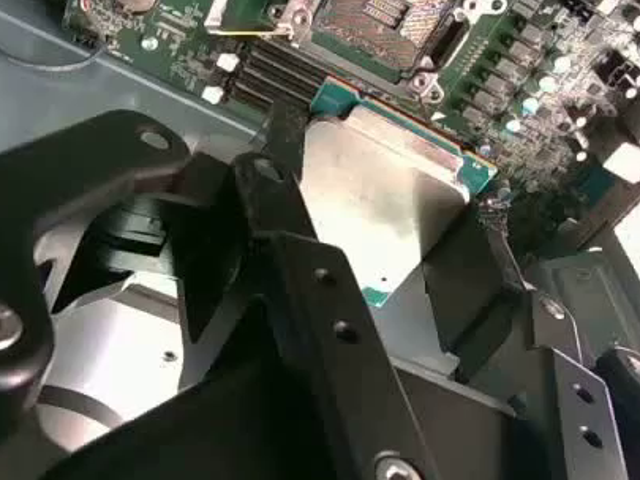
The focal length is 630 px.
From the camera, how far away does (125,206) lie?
0.101 meters

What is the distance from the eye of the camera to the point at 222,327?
0.100 metres

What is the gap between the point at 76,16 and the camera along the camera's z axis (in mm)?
316

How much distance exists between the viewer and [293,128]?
0.431ft

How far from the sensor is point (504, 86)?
0.329 metres

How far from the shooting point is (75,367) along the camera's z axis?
402mm

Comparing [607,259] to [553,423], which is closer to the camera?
[553,423]

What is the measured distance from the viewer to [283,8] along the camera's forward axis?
1.004 ft

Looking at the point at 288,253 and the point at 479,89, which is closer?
the point at 288,253

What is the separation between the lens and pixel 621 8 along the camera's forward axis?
300mm

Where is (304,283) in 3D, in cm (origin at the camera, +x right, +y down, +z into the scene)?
(-0.2, 0.6, 8.5)

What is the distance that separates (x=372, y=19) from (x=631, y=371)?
0.790 ft

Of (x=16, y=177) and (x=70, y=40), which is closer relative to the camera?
(x=16, y=177)

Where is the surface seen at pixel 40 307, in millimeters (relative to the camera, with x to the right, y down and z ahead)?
(-30, 7, 67)

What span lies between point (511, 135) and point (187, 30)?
0.185 metres

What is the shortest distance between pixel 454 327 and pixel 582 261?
224mm

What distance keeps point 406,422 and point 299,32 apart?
0.898 ft

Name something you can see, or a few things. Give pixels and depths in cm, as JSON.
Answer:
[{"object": "chip", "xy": [386, 179], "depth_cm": 14.2}]
